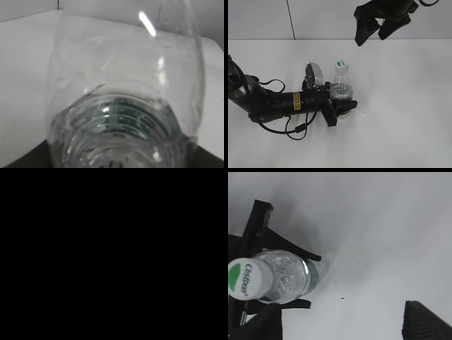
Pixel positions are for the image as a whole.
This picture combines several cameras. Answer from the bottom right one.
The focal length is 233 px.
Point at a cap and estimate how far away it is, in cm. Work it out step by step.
Location: (246, 278)
Edge pixels: (248, 258), (248, 300)
Apparent span = 300 − 258 = 42 px
Physical span ≈ 3.0 cm
Depth = focal length × physical span / apparent span = 233 × 3.0 / 42 = 16.6 cm
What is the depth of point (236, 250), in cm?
24.6
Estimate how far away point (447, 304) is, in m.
0.323
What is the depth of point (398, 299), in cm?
33.1
